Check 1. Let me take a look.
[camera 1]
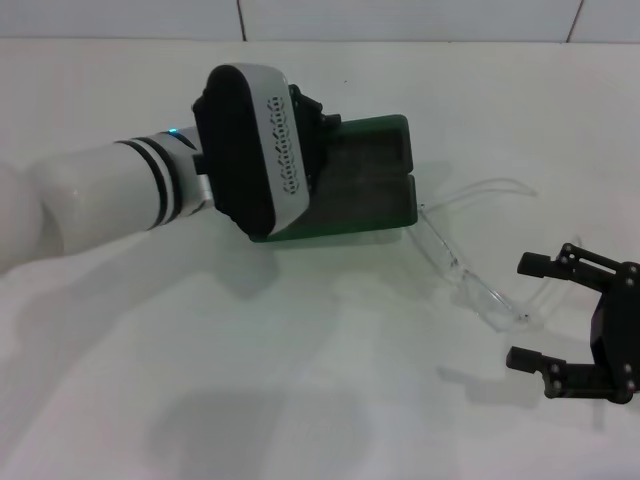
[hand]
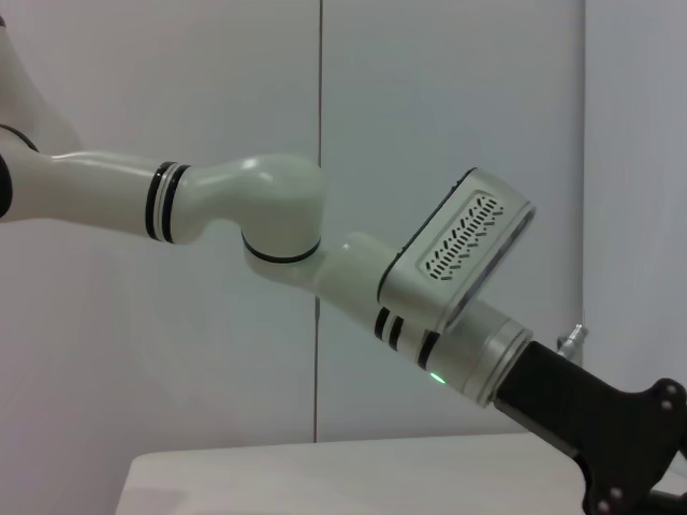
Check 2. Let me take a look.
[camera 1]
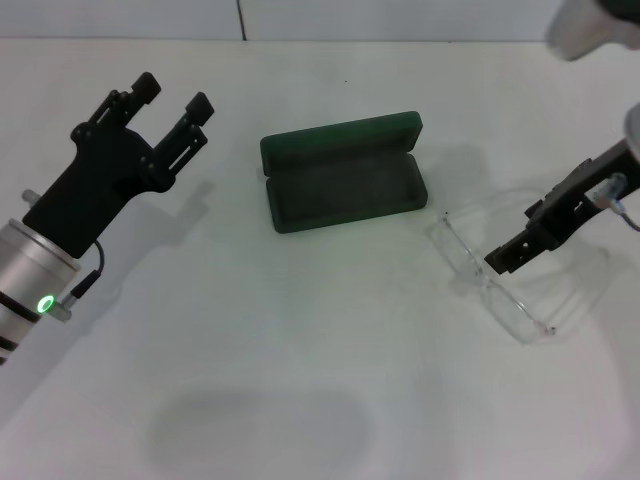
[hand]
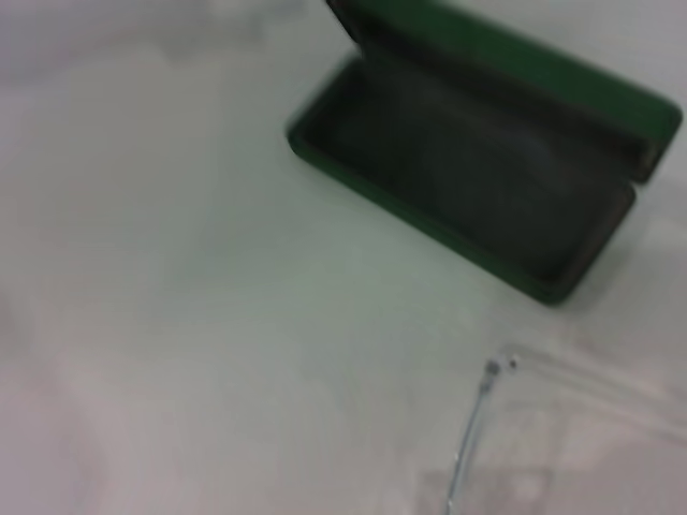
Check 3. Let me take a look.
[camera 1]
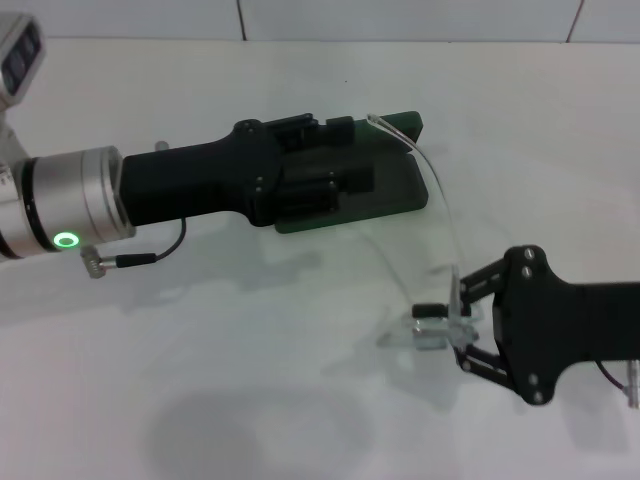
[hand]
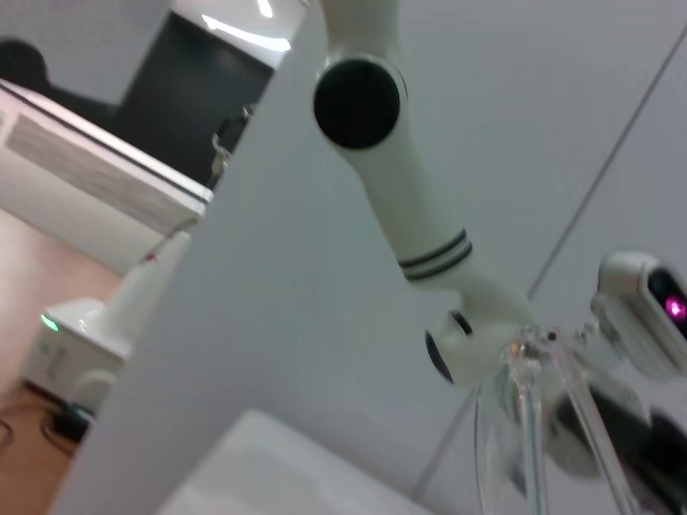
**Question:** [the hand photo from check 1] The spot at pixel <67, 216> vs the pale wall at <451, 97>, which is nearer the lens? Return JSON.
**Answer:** {"result": "spot at pixel <67, 216>"}

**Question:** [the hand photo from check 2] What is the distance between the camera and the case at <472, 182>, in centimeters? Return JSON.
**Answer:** {"result_cm": 31.1}

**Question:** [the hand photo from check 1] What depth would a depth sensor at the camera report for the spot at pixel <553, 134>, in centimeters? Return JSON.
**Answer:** {"result_cm": 91.4}

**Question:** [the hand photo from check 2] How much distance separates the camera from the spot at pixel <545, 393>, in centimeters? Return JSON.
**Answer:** {"result_cm": 27.4}

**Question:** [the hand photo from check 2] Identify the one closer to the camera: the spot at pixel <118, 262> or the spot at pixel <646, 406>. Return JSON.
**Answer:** {"result": "spot at pixel <646, 406>"}

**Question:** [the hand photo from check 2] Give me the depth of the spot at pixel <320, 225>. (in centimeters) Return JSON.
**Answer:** {"result_cm": 32.4}

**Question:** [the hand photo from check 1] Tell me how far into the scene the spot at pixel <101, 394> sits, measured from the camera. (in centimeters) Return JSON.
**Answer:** {"result_cm": 80.2}

